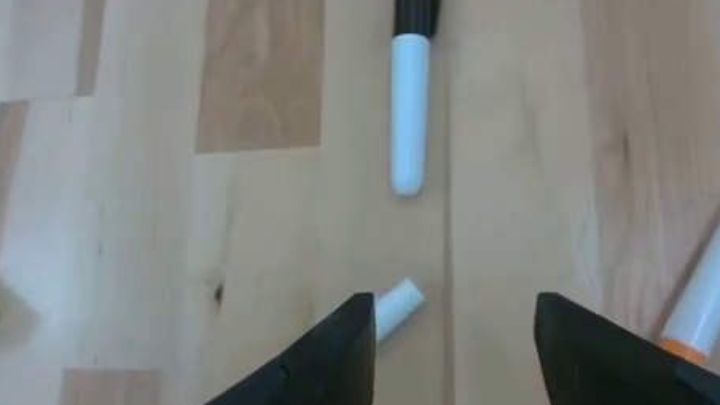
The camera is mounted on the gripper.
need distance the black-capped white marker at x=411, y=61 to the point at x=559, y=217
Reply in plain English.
~6.7 centimeters
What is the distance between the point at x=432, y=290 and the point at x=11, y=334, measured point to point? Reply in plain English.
About 14.9 centimeters, straight-line.
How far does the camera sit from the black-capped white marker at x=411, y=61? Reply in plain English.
16.3 centimeters, roughly.
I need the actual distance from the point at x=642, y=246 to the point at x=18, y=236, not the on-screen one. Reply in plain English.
It comes to 21.3 centimeters.
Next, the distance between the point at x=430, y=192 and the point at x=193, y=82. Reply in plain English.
approx 9.7 centimeters
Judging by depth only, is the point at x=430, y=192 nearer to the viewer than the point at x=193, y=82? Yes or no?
Yes.
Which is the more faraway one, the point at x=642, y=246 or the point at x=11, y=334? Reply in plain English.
The point at x=11, y=334 is further away.
